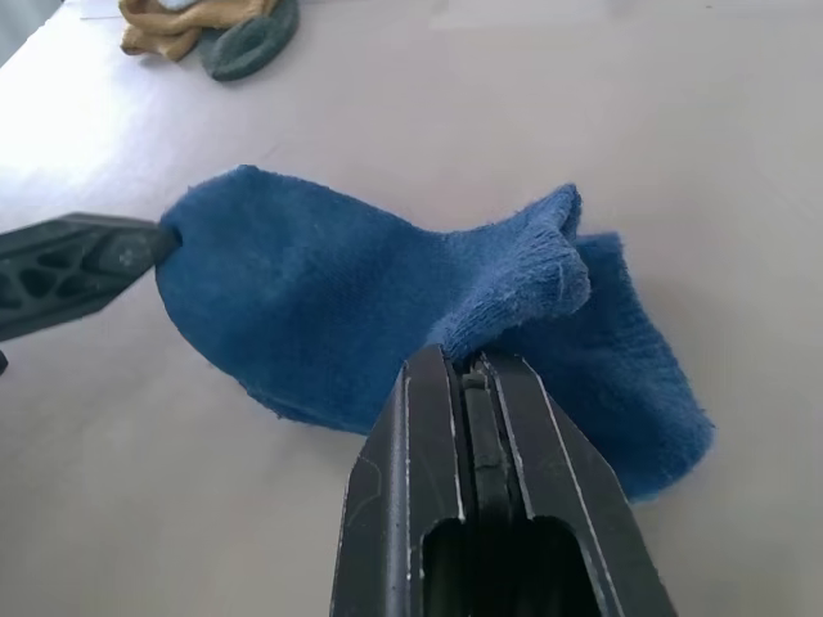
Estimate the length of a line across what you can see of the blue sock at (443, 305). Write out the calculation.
Real span ≈ 14.4 cm
Endpoints: (181, 246), (673, 357)
Apparent span = √((673 − 181)² + (357 − 246)²) = 504 px
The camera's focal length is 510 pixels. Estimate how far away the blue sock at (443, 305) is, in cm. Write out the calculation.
Depth = focal length × real span ÷ apparent span = 510 × 14.4 ÷ 504 = 14.6 cm
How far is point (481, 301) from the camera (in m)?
0.09
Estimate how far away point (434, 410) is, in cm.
6.9
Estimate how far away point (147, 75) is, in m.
0.38
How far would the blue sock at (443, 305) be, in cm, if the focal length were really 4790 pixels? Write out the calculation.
Depth = focal length × real span ÷ apparent span = 4790 × 14.4 ÷ 504 = 136.9 cm
